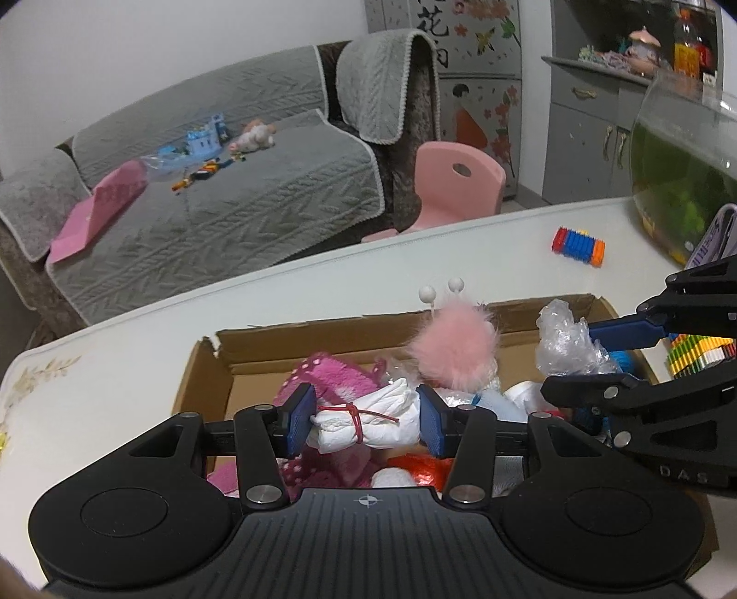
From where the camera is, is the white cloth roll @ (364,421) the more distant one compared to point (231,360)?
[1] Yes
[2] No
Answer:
[2]
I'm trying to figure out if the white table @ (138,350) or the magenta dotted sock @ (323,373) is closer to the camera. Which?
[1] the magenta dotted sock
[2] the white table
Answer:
[1]
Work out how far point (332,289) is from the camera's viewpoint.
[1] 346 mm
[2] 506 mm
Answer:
[1]
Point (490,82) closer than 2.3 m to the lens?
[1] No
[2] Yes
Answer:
[2]
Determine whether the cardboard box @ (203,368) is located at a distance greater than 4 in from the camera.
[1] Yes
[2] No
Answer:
[1]
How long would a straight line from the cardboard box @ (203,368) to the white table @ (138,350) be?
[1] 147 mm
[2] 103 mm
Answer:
[1]
